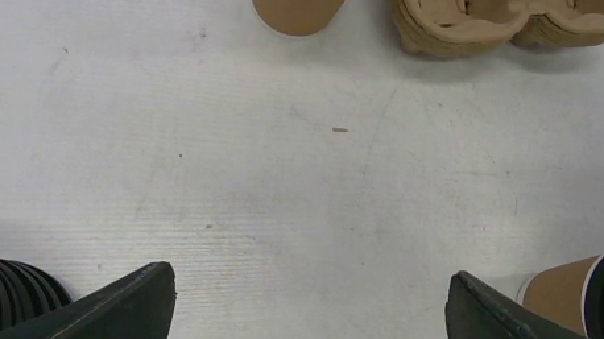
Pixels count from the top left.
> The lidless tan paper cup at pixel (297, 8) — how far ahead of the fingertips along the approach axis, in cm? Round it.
26 cm
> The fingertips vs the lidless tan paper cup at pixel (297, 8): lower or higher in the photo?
Lower
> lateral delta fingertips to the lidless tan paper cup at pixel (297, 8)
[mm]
Left: 18 mm
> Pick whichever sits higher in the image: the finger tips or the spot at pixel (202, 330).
The finger tips
